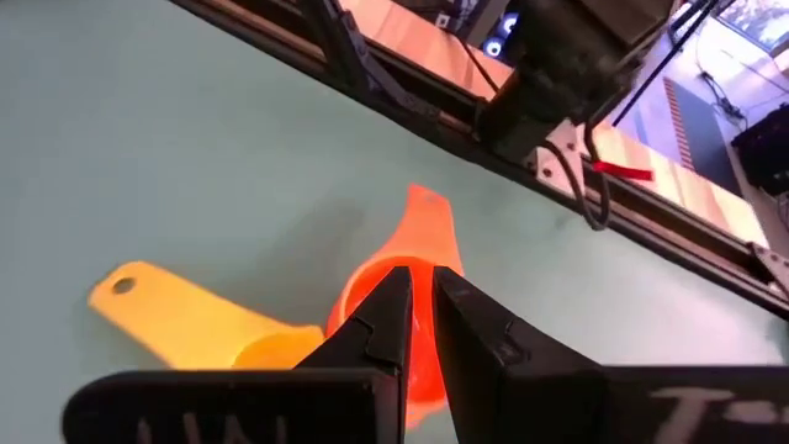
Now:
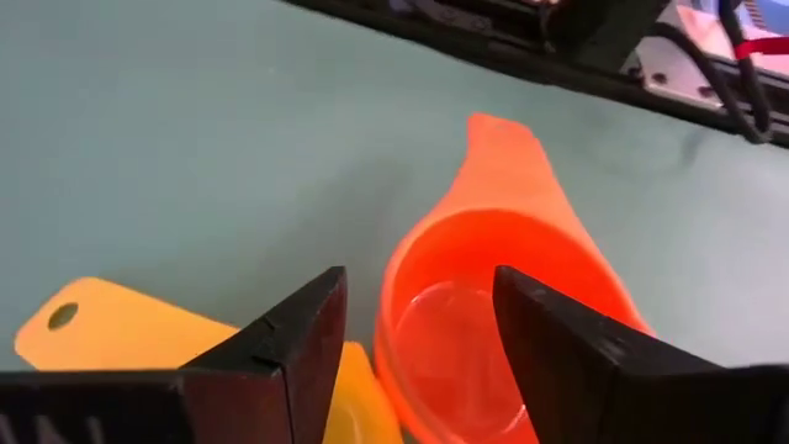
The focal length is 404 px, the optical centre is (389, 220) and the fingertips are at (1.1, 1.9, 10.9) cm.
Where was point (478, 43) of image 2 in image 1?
[427, 125]
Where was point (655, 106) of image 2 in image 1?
[540, 190]
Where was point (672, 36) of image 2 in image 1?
[555, 152]
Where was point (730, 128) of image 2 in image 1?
[586, 215]
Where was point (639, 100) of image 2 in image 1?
[530, 184]
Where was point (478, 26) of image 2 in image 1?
[430, 113]
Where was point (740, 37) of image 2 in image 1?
[596, 157]
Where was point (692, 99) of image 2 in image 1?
[564, 191]
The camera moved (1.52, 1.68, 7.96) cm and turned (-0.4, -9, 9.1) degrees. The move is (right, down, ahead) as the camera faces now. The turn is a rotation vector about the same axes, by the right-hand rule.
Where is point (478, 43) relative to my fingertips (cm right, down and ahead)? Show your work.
Match in image 1: (427, 125)
Lens distortion: small
With the camera's turn undone = (427, 125) rotated by (0.4, 9, -9.1) degrees = (476, 110)
Disparity in y = 110 - 43 = 67 px
Pixels from centre = 110 - 220 = -110 px
Depth = (focal length * move down - pixels from centre * move ahead) / disparity = (404 * 1.68 - (-110) * 7.96) / 67 = (678.72 - (-875.6)) / 67 = 1554.32 / 67 = 23.2 cm
Right of the camera = (x - centre x) * depth / focal length = (478 - 389) * 23.2 / 404 = 5.1 cm
Down from the camera = (y - centre y) * depth / focal length = (43 - 220) * 23.2 / 404 = -10.2 cm
From the fingertips = (right, down, depth) - fingertips = (5.1, -10.2, 23.2) - (1.1, 1.9, 10.9) = (4.0, -12.1, 12.3) cm
Between the fingers? no
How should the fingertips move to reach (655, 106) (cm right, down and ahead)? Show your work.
Match in image 1: (540, 190)
Lens distortion: small
With the camera's turn undone = (540, 190) rotated by (0.4, 9, -9.1) degrees = (610, 154)
Disparity in y = 154 - 106 = 48 px
Pixels from centre = 154 - 220 = -66 px
Depth = (focal length * move down - pixels from centre * move ahead) / disparity = (404 * 1.68 - (-66) * 7.96) / 48 = (678.72 - (-525.36)) / 48 = 1204.08 / 48 = 25.1 cm
Right of the camera ≈ 16.8 cm
Down from the camera ≈ -7.1 cm
From the fingertips = (right, down, depth) - fingertips = (16.8, -7.1, 25.1) - (1.1, 1.9, 10.9) = (15.7, -9.0, 14.2) cm
Between the fingers? no
